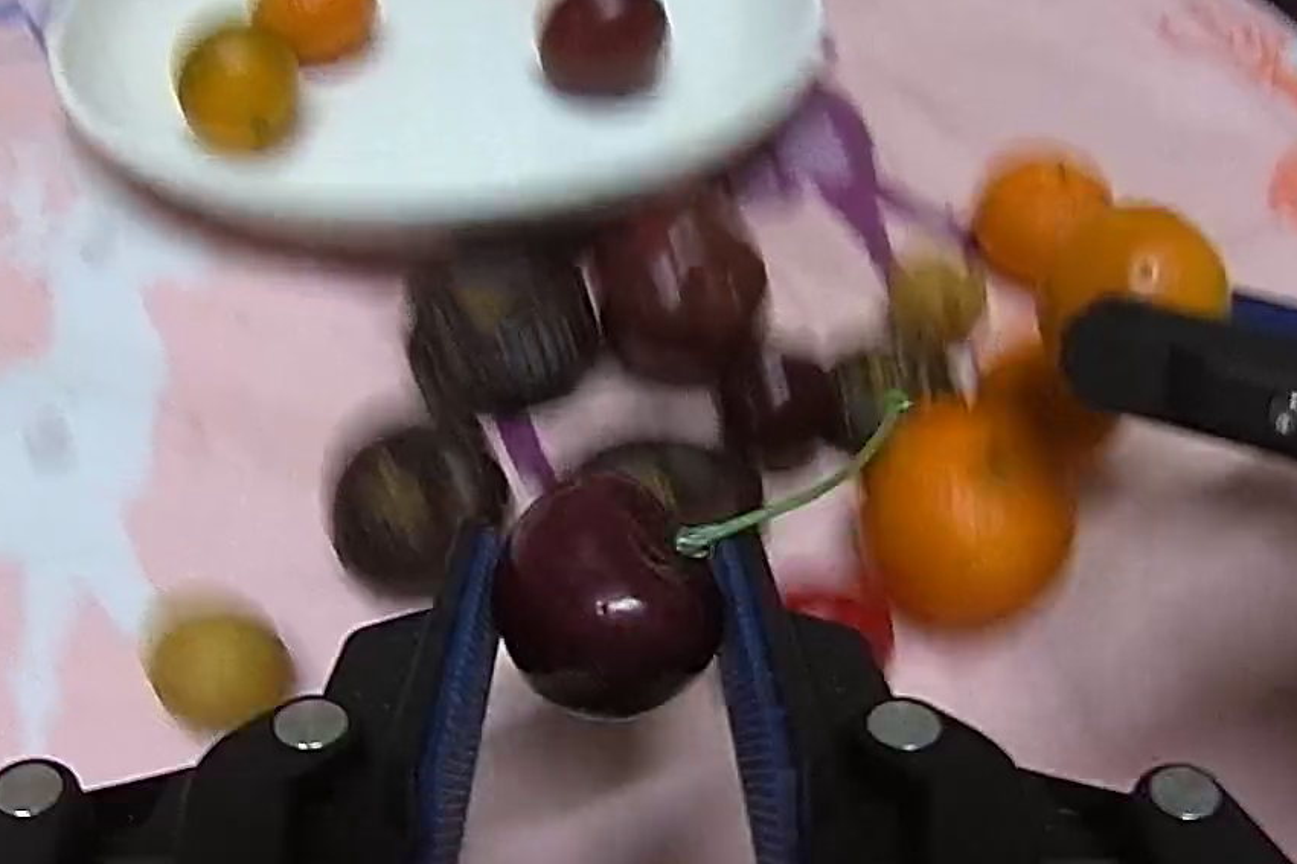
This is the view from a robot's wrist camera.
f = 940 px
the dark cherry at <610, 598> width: 2.4 centimeters
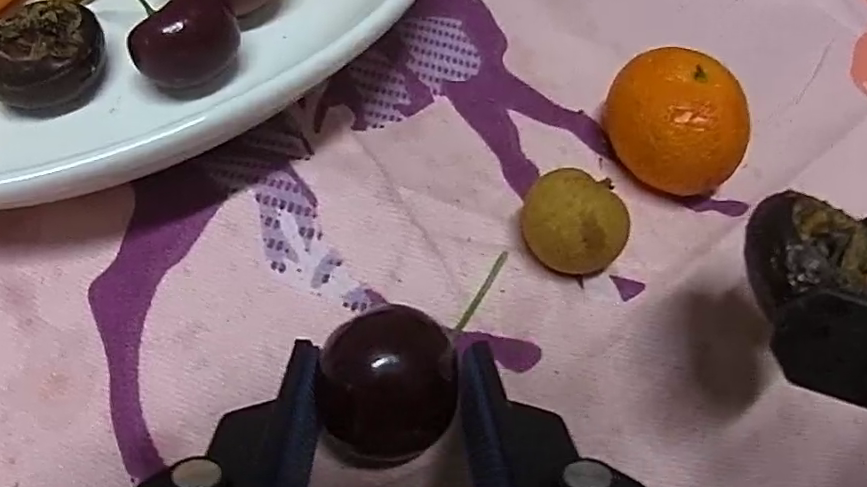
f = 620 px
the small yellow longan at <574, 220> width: 2.6 centimeters
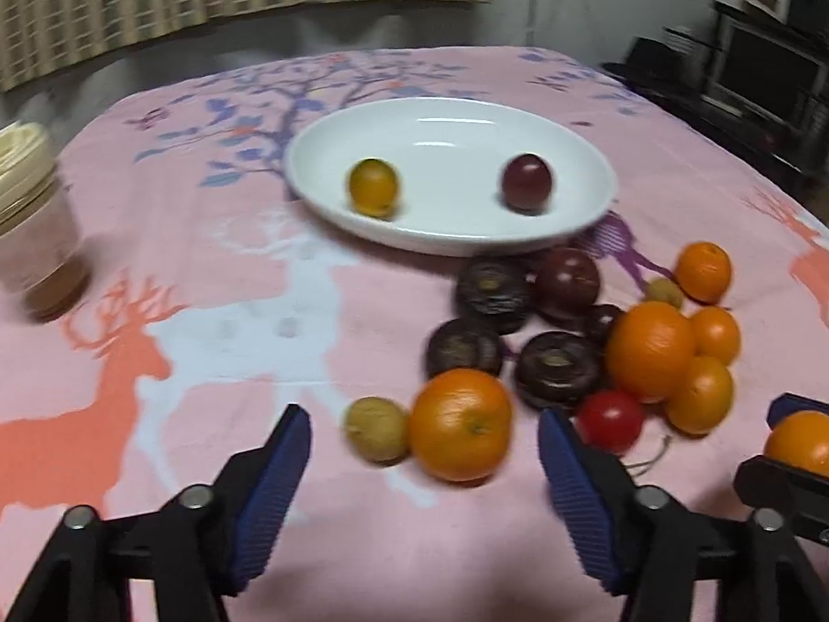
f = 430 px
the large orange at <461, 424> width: 4.0 centimeters
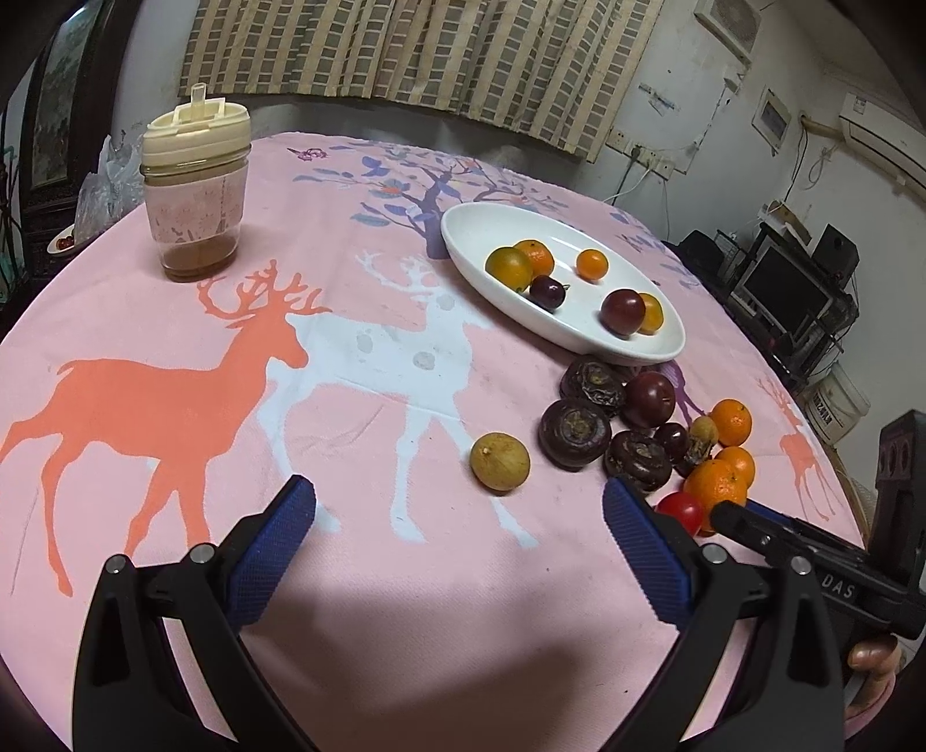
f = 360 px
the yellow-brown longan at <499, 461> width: 2.8 centimeters
